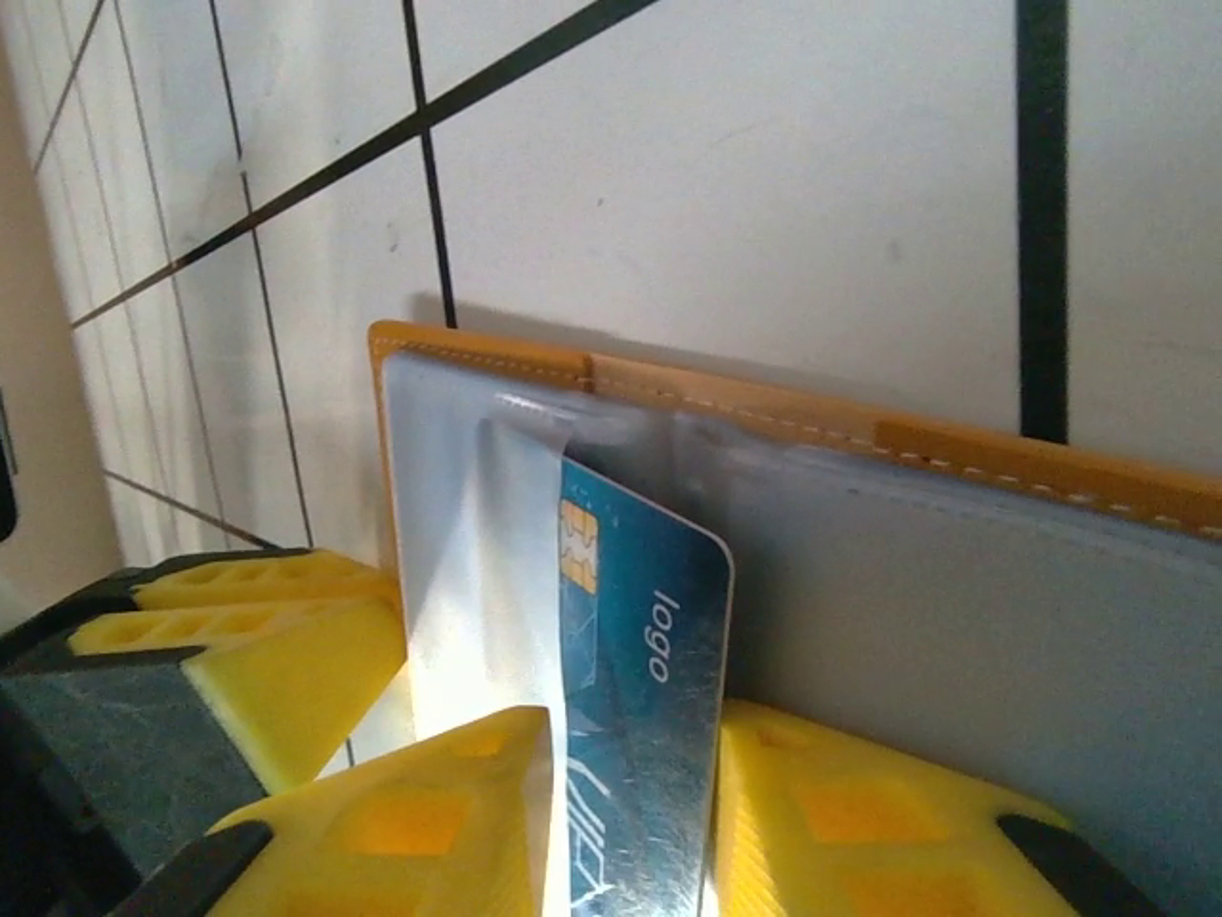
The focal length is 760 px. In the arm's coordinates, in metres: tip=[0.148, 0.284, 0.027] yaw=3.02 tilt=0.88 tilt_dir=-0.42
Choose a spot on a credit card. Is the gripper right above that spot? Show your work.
Credit card: at (640, 650)
Going straight down, the gripper lands at: (630, 743)
Offset right in the image ≈ 0.002 m
Offset up in the image ≈ 0.013 m
Image right, in the arm's axes = (cos(yaw), sin(yaw)) = (cos(3.02), sin(3.02)) = (-0.993, 0.121)
Image up, in the arm's axes = (-sin(yaw), cos(yaw)) = (-0.121, -0.993)
Move = offset right * image right + offset up * image up = 0.002 * (-0.993, 0.121) + 0.013 * (-0.121, -0.993) = (-0.004, -0.013) m
Goal = tip + move = (0.148, 0.284) + (-0.004, -0.013) = (0.144, 0.271) m
Distance to move = sqrt((-0.004)^2 + (-0.013)^2) = 0.014 m
Lined up (within 0.02 m)? 0.014 < 0.02, so yes
